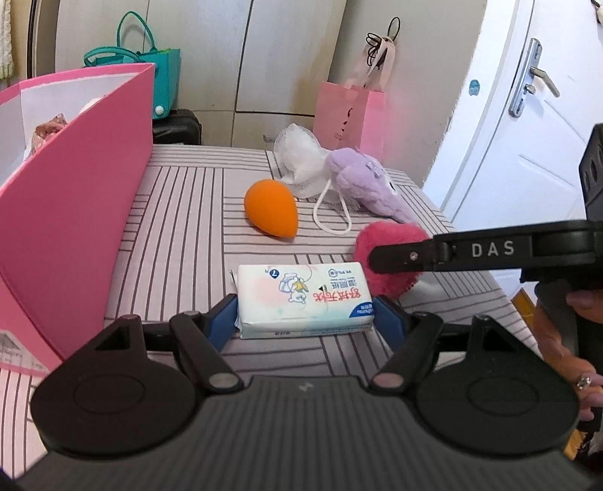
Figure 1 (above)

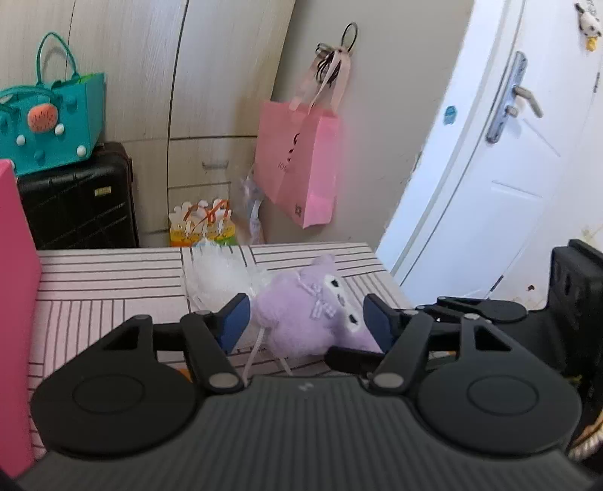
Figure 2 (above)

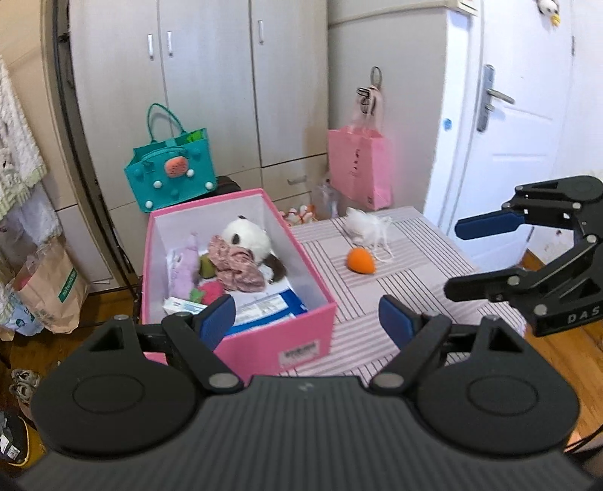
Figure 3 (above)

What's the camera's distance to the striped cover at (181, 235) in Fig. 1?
about 20.8 centimetres
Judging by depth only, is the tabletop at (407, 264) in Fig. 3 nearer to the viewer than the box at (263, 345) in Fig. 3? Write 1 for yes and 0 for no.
0
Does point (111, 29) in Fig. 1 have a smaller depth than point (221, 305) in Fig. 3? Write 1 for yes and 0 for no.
0
